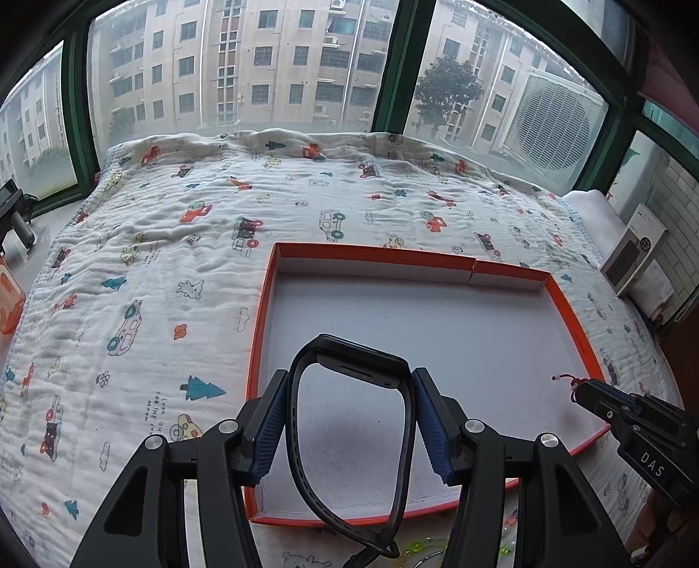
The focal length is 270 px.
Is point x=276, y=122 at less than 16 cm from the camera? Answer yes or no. no
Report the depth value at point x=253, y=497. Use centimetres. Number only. 10.1
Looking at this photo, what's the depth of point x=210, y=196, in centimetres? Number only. 27.7
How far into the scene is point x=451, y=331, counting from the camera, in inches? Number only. 8.2
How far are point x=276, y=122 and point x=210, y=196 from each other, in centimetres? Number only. 20.5
